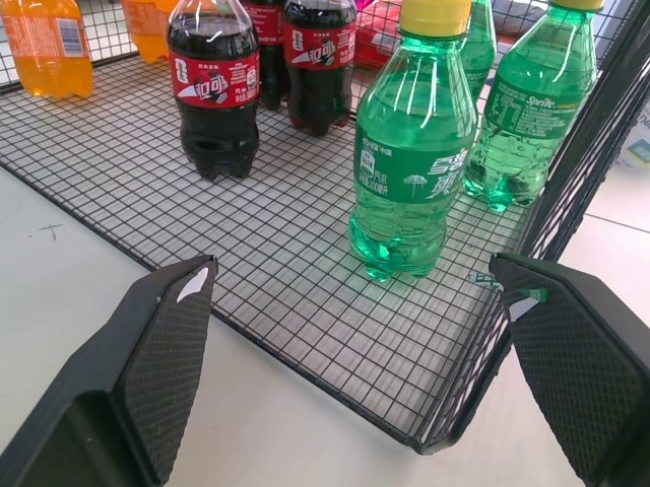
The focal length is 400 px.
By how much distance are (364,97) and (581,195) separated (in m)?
0.120

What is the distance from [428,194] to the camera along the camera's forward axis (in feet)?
0.681

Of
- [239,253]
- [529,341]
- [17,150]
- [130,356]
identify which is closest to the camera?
[130,356]

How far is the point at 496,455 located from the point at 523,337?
0.448 feet

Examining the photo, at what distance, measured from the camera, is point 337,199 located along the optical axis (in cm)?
32.8

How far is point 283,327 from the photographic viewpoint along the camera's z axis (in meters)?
0.235

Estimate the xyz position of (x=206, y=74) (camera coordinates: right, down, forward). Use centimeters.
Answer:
(-7.4, -11.1, 26.2)

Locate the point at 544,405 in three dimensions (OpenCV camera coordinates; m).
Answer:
(0.045, 0.033, 0.080)

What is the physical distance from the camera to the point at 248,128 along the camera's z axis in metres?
0.303

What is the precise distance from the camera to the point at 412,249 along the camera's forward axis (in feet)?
0.788

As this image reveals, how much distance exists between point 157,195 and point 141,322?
269mm

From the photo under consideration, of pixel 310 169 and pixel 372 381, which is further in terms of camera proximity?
pixel 310 169

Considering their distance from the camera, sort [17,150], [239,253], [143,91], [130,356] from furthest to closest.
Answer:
[143,91]
[17,150]
[239,253]
[130,356]

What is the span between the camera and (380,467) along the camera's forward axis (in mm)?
184

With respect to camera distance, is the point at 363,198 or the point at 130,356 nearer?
the point at 130,356

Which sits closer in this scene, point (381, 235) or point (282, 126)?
point (381, 235)

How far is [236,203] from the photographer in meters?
0.313

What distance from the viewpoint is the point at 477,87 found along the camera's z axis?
0.945 ft

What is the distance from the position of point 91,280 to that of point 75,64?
0.816 ft

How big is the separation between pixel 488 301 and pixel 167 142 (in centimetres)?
30.3

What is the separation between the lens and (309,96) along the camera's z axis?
13.67 inches

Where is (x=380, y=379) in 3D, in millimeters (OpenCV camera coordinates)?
(33, 75, 217)

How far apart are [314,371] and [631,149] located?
1.215ft
